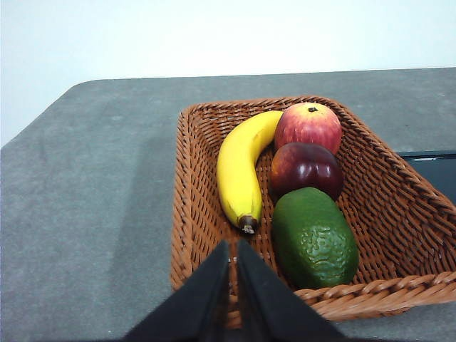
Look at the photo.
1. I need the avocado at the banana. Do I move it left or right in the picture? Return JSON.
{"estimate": "left"}
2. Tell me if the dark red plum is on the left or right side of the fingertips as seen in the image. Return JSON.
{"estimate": "right"}
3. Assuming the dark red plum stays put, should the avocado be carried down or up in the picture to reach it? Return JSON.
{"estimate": "up"}
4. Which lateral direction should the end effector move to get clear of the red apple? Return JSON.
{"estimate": "left"}
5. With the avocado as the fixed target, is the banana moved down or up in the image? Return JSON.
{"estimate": "down"}
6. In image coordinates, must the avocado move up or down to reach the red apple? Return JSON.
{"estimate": "up"}
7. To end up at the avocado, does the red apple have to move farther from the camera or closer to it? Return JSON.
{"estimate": "closer"}
